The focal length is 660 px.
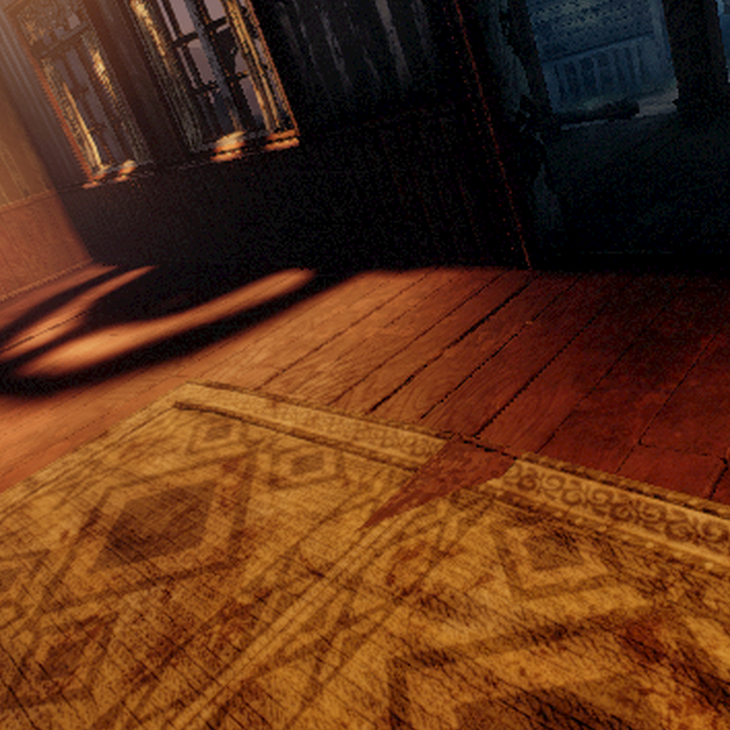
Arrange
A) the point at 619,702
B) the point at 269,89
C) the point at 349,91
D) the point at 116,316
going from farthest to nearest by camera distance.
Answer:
the point at 116,316 → the point at 269,89 → the point at 349,91 → the point at 619,702

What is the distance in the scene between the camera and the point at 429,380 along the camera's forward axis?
249 centimetres

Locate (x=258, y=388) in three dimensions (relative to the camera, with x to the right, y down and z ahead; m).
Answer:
(-0.43, 0.08, 3.00)

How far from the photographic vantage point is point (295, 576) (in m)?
1.79

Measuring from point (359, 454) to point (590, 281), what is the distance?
51.1 inches

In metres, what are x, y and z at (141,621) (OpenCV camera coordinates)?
(-0.54, 0.62, 1.87)

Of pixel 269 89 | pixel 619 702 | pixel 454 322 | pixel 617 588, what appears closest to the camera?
pixel 619 702

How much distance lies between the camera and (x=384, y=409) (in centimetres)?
242

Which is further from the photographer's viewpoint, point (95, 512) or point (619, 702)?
point (95, 512)

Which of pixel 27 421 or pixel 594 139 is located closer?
pixel 27 421

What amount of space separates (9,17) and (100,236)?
7.10ft

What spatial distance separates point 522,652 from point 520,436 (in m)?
0.75

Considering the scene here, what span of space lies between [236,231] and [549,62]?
11.1 meters

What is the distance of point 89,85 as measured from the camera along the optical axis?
18.8ft

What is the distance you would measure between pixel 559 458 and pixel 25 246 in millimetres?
7026

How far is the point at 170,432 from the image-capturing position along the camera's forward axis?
2866mm

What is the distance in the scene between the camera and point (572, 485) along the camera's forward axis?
1.67 meters

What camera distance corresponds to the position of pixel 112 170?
614 centimetres

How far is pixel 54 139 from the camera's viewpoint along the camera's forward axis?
688 cm

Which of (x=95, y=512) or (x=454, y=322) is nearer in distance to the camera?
(x=95, y=512)

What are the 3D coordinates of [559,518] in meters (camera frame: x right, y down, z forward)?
(0.47, 0.36, 1.59)

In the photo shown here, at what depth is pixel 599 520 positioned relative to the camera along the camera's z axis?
1.53 m

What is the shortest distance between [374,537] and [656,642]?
2.51 feet
